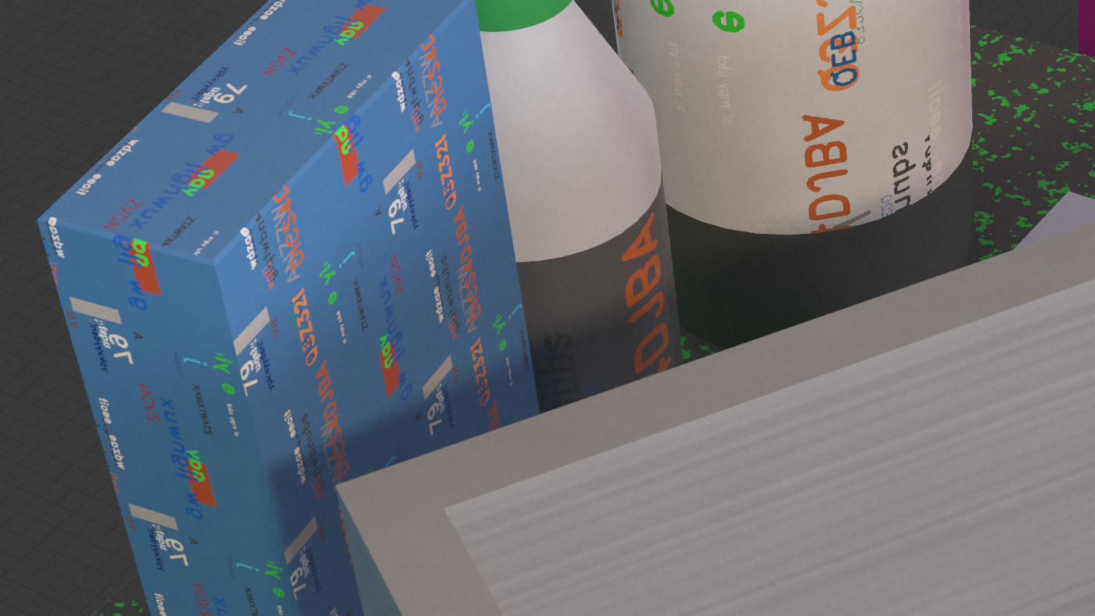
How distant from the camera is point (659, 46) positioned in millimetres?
667

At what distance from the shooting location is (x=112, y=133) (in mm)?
2516

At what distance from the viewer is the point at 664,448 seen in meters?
0.44

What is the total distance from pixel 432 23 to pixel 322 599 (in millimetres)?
111

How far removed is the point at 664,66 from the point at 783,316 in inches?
2.95

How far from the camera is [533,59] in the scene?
1.917 feet

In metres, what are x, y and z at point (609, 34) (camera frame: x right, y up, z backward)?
(0.057, 0.250, -2.547)

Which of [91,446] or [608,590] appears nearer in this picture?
[608,590]

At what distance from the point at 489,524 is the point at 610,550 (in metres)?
0.02

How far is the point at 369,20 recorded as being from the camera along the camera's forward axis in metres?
0.53

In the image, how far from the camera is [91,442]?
2.18 meters

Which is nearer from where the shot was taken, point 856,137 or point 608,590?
point 608,590

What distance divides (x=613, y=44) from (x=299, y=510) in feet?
6.70

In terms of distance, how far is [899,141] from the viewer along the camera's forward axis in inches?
26.57

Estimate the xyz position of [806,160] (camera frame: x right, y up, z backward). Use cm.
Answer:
(6.2, 3.6, -67.1)

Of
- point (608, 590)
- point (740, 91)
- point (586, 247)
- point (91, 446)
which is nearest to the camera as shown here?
point (608, 590)

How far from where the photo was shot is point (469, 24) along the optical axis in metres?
0.53

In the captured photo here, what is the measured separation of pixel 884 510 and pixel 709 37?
215mm

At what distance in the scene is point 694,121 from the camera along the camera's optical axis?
26.53 inches

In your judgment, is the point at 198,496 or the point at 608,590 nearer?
the point at 608,590

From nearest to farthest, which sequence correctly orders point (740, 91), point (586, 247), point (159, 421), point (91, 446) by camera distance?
point (159, 421)
point (586, 247)
point (740, 91)
point (91, 446)

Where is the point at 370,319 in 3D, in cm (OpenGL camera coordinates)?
(-3.3, -0.2, -52.1)

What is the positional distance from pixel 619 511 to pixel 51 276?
6.442ft
